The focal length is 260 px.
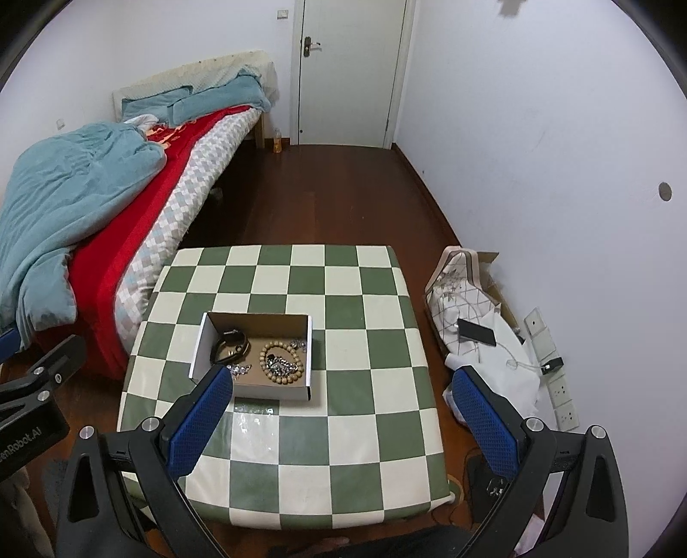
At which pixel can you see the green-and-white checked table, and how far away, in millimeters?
(344, 301), 530 millimeters

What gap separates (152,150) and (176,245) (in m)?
0.483

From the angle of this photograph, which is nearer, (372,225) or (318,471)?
(318,471)

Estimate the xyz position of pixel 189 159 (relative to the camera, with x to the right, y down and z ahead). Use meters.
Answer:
(-0.635, -0.555, 0.873)

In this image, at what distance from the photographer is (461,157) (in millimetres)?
1162

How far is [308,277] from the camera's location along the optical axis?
22.18 inches

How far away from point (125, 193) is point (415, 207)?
157.9cm

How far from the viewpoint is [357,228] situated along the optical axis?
140.6 centimetres

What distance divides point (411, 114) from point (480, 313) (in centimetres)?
170.9

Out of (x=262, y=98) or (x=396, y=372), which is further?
(x=262, y=98)

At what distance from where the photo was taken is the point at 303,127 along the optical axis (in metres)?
2.021

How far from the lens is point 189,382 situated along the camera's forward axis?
0.388 metres

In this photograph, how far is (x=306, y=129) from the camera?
2.047 metres

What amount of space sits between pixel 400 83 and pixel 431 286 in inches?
76.54

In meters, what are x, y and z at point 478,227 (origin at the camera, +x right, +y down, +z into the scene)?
(0.644, -0.304, 1.106)

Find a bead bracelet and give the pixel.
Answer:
[281,359]

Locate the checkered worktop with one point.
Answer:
(344, 447)

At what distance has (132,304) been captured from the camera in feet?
1.525

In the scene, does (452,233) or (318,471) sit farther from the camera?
(452,233)

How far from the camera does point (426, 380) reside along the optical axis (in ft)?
1.431
